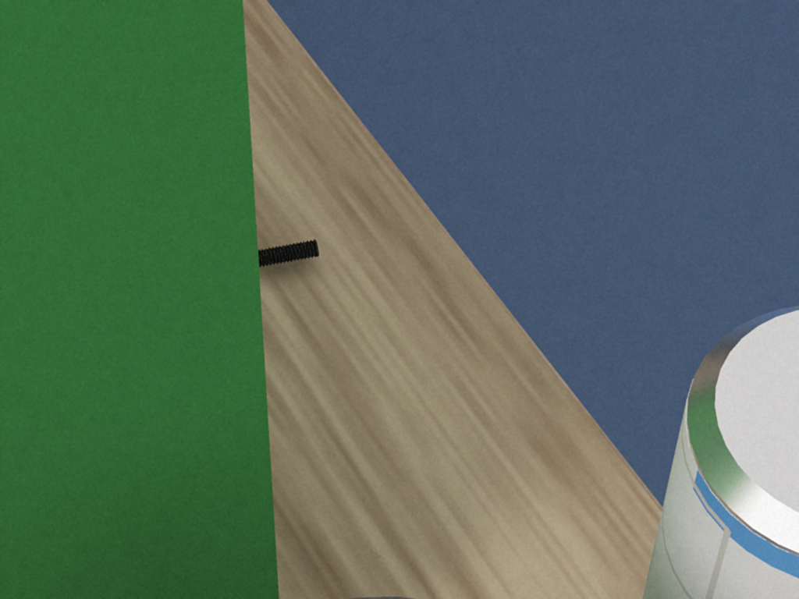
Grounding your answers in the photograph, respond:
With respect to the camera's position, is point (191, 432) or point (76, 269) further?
point (191, 432)

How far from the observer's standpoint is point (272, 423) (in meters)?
0.46

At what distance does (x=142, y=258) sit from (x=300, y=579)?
18.6 cm

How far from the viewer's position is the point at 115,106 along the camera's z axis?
9.45 inches

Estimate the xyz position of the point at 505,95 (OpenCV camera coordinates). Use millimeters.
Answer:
(88, -170, 1562)

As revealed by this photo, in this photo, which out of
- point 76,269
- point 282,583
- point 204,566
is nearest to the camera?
point 76,269

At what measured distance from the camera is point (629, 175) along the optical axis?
1.50 meters

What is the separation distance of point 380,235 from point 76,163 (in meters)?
0.26

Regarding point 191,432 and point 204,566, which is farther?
point 204,566

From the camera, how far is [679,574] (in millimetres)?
320

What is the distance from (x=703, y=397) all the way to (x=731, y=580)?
0.099ft

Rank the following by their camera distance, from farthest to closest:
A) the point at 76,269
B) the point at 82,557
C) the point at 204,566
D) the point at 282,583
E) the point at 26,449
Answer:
the point at 282,583 > the point at 204,566 > the point at 82,557 > the point at 26,449 > the point at 76,269

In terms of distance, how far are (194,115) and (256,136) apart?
0.919 ft

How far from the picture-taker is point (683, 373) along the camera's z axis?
4.510ft

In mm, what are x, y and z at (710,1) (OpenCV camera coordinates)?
(273, -262, 1644)

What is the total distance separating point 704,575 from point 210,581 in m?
0.09

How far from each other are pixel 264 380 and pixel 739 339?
0.08 m

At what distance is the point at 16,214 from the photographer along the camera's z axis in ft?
0.80

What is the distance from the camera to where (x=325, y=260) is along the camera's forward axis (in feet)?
1.63

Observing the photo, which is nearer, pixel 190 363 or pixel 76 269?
pixel 76 269

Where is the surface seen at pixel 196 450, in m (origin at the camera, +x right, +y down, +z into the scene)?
(-0.033, 0.024, 0.303)

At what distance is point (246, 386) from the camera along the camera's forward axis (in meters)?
0.30

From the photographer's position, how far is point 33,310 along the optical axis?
0.851 ft
